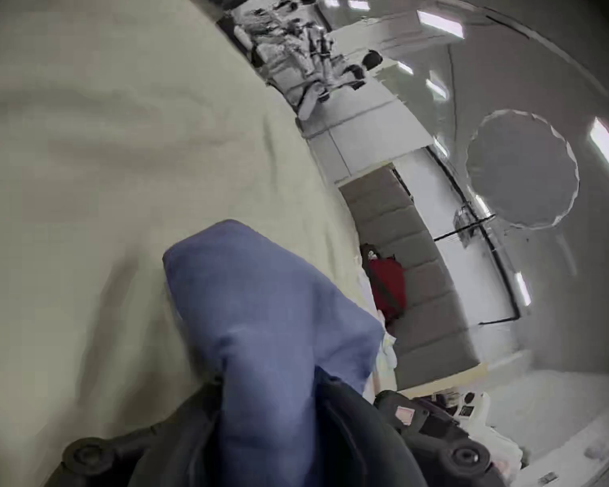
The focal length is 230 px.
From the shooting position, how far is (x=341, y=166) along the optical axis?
2.83 meters

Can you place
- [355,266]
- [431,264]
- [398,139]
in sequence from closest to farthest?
[355,266], [431,264], [398,139]

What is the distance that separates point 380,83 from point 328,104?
3.022ft

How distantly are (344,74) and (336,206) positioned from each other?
6.216 ft

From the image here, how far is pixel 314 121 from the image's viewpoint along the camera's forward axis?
3237 millimetres

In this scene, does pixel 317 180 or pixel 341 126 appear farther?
pixel 341 126

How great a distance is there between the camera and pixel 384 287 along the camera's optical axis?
0.82 meters

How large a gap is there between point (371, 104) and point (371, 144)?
802mm

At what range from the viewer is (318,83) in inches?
79.32

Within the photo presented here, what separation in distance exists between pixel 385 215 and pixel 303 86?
6.185ft

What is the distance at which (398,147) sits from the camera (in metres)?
2.57

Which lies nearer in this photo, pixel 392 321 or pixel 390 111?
pixel 392 321

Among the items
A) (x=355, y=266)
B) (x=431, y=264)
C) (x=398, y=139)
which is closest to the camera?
(x=355, y=266)

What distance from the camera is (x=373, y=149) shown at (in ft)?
8.87

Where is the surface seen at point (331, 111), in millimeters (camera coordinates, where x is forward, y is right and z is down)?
(3157, 454, -2036)

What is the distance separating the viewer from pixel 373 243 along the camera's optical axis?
3.454 feet

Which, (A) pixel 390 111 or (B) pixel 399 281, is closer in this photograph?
(B) pixel 399 281

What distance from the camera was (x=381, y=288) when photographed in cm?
81.8

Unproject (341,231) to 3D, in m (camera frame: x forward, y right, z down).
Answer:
(0.763, 0.125, -0.042)

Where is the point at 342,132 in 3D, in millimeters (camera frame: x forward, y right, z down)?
(2982, 557, -1572)

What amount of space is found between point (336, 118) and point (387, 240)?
2.77m

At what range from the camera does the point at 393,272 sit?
0.87 metres

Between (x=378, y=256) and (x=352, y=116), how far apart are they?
282.6 centimetres
